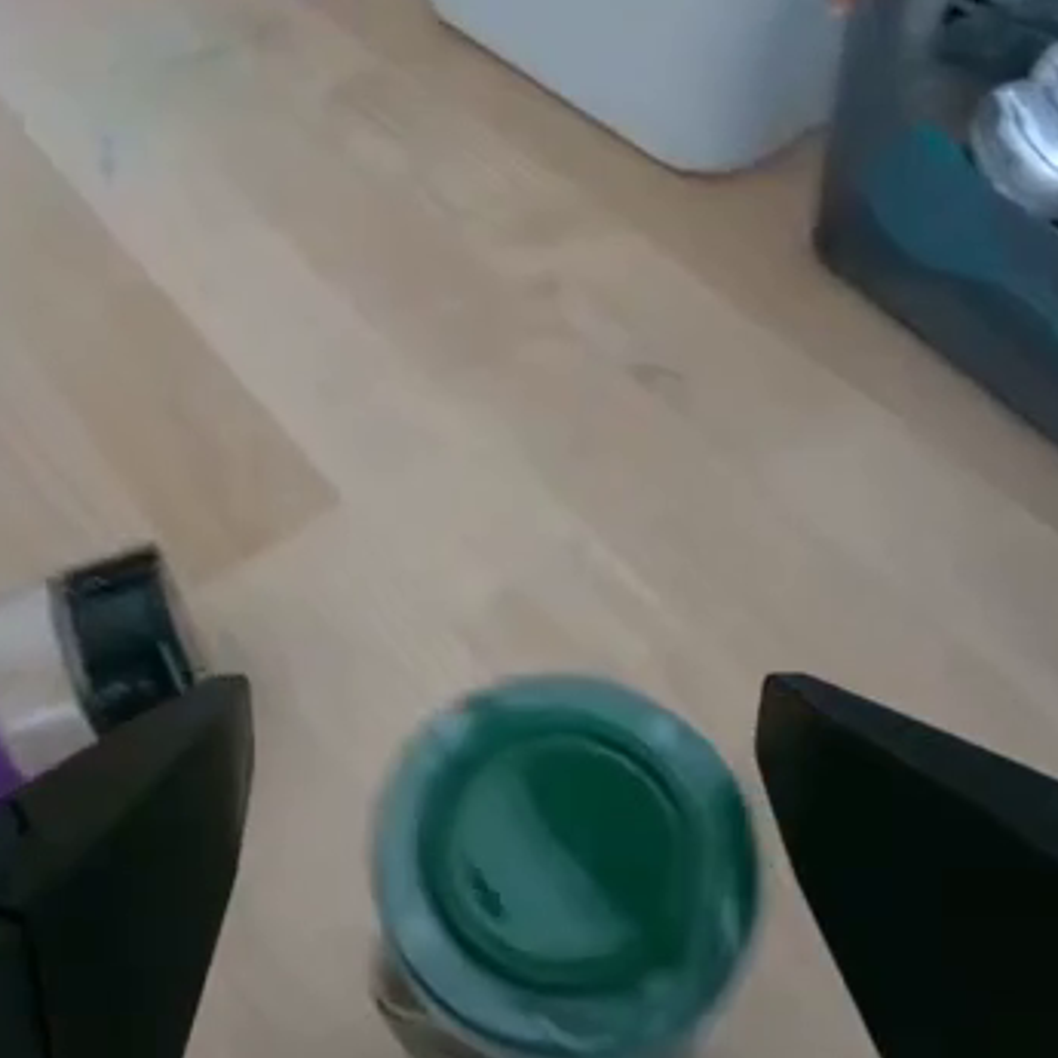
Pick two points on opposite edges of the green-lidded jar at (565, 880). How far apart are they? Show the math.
Physical size ≈ 4.1 cm
Edge pixels: (375, 880), (755, 880)
Apparent size = 755 - 375 = 380 px
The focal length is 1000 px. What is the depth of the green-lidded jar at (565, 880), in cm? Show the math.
Distance from the camera = focal length · physical size / apparent size = 1000 · 4.1 / 380 = 10.8 cm
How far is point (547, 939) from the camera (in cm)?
10.5
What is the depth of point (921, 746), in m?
0.085
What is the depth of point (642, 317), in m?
0.313
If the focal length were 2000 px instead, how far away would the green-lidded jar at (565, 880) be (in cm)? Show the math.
Distance from the camera = focal length · physical size / apparent size = 2000 · 4.1 / 380 = 21.6 cm
